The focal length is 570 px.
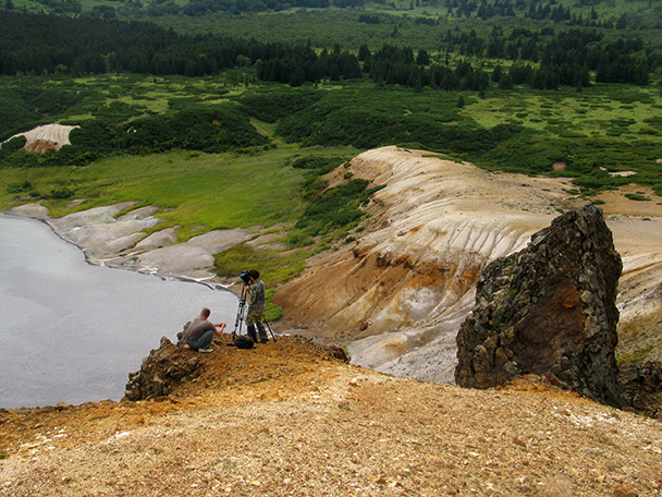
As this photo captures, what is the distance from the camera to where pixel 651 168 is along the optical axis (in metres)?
48.8

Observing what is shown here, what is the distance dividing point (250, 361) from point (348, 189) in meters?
38.7

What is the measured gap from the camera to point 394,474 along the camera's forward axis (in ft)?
29.7

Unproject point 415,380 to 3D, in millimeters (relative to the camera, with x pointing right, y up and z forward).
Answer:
(2186, -3427, 14750)

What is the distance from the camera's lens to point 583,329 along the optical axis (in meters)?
14.4

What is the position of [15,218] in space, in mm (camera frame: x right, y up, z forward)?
(-35380, 3361, 63906)

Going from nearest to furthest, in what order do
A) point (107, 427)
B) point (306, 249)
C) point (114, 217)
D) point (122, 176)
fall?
1. point (107, 427)
2. point (306, 249)
3. point (114, 217)
4. point (122, 176)

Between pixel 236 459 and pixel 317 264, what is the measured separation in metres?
32.3

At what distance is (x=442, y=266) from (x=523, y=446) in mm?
21989

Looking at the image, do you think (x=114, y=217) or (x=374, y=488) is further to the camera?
(x=114, y=217)

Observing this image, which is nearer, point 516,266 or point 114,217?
point 516,266

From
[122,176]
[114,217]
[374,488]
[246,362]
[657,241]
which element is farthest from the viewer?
[122,176]

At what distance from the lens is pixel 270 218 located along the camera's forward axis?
54.5 m

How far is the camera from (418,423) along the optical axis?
441 inches

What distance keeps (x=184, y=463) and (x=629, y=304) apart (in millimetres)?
18025

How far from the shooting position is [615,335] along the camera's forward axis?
15344 millimetres

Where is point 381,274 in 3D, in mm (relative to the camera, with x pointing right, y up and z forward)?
(3035, -1534, 34125)

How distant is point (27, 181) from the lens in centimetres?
7369

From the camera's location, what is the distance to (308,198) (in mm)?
56344

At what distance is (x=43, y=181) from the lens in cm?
7369

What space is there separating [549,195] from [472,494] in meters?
36.6

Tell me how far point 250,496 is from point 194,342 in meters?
7.66

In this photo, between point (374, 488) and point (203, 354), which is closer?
point (374, 488)
